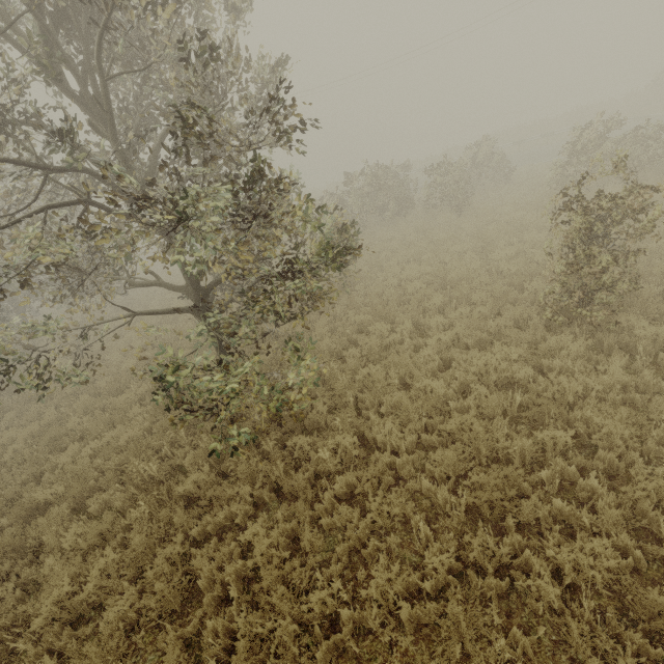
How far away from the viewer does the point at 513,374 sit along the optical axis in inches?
255

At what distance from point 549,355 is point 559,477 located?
8.23 feet

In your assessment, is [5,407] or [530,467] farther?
[5,407]

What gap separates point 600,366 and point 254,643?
261 inches

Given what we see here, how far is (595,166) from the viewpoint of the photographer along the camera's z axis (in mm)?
13844

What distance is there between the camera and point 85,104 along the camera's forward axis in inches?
257

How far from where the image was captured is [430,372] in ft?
23.0

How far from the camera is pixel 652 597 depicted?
9.87ft

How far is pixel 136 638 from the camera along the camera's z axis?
4402 millimetres

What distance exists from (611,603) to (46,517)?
8.84 m

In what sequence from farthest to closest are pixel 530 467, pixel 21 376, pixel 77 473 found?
pixel 77 473 > pixel 21 376 > pixel 530 467

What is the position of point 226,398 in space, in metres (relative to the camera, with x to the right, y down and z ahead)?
(-1.61, 1.02, 5.07)

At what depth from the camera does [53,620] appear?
508cm

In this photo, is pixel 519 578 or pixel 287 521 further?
pixel 287 521

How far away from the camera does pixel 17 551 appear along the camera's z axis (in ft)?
19.9

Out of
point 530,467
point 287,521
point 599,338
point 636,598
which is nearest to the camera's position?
point 636,598

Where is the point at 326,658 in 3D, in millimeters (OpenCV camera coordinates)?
(-64, 3653, 3717)

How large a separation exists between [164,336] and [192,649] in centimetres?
1165

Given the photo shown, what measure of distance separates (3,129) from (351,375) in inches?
297

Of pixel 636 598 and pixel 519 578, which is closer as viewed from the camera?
pixel 636 598

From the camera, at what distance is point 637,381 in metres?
5.62
